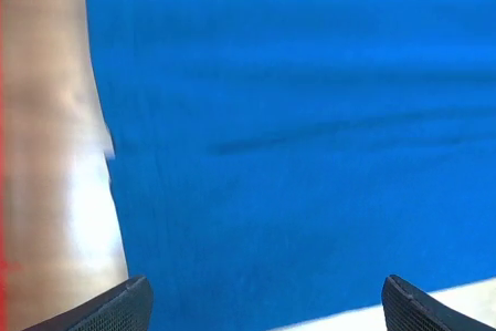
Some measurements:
In this image, how far are the gripper's fingertips from the blue cloth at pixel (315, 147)?
A. 27.5 cm
B. 98.0 cm
C. 51.9 cm
D. 14.6 cm
Answer: D.
